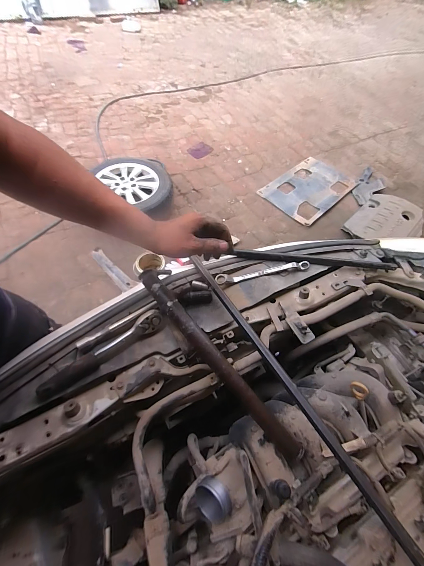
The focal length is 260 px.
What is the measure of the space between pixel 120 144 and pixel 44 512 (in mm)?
2437

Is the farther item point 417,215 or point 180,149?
point 180,149

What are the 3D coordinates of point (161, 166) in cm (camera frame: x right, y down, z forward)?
(-34.0, -78.6, 178.1)

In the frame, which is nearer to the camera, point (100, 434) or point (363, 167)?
point (100, 434)

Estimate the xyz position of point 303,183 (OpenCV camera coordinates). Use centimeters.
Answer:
(71.0, -77.5, 205.3)

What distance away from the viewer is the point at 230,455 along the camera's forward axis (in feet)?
1.574

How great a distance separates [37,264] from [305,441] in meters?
1.666

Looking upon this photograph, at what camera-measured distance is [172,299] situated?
512 mm

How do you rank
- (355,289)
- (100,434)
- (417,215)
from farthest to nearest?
(417,215), (355,289), (100,434)

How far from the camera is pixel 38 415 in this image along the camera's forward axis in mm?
456

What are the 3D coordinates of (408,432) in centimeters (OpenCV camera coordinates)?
(33.4, 25.3, 44.7)

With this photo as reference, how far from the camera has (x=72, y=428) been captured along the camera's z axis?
44.7 centimetres

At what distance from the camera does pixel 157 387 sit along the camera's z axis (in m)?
0.515

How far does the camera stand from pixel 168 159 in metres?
2.181

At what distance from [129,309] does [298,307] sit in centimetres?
36.9

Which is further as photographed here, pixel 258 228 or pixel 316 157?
pixel 316 157

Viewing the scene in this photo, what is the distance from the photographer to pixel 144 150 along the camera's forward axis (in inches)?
87.97

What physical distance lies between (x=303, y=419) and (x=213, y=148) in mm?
2285

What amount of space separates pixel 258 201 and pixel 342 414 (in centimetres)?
168.9

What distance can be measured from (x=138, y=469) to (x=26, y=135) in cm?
53.6

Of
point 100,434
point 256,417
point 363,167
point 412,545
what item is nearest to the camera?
point 412,545

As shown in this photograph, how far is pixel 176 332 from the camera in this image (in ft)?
1.729

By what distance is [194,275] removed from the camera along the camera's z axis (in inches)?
23.70
